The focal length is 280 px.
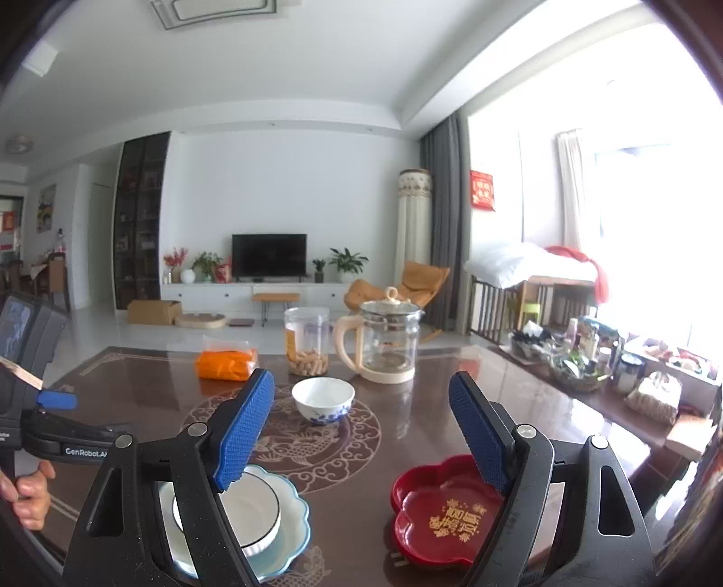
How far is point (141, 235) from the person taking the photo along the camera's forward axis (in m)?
2.544

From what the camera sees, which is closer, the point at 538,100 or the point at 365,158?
the point at 538,100

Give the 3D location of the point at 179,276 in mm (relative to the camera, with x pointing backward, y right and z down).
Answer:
(-2797, -2100, -258)

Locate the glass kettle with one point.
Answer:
[384,343]

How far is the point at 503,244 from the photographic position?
2602 mm

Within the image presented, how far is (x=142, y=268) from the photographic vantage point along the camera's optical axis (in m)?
2.613

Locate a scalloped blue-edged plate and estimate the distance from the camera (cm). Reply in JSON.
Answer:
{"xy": [294, 528], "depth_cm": 21.7}

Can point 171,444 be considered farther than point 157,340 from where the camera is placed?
No

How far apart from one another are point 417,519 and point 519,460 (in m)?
0.270

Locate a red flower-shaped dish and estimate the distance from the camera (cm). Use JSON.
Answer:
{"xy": [445, 519], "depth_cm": 23.5}

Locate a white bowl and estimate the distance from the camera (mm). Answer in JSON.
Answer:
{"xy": [253, 513], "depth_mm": 211}

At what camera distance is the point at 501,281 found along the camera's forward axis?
1.756m

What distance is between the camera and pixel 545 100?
5.839 ft

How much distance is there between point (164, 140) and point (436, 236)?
137.13 inches

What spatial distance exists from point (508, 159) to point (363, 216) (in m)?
1.820

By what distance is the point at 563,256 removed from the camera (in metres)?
1.990

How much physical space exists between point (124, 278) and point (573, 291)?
5429mm

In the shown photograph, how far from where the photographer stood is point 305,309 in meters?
0.698

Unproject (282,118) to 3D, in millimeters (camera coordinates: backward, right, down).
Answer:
(-2594, -851, -2025)

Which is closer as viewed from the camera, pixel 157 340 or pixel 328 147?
pixel 157 340

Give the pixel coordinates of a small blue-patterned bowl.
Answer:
[323,400]

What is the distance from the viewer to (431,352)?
0.852 meters
